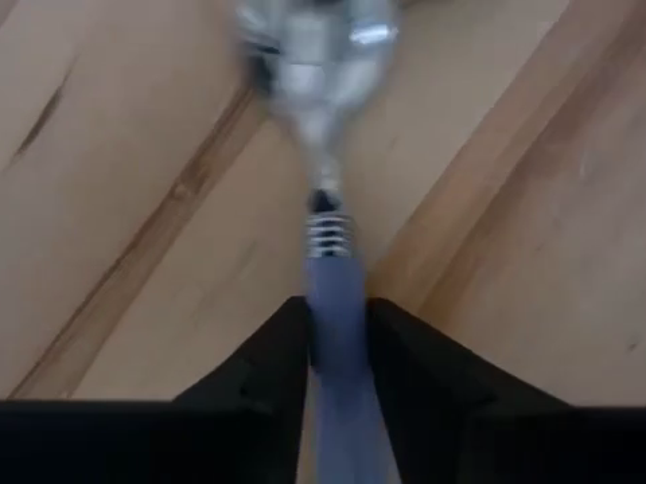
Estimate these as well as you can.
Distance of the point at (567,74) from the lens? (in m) 0.097 m
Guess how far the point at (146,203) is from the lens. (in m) 0.098 m
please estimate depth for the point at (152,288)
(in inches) 3.9 in
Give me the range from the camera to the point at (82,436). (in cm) 3.3 cm
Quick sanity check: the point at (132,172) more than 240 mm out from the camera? No
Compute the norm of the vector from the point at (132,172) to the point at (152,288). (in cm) 2.7 cm
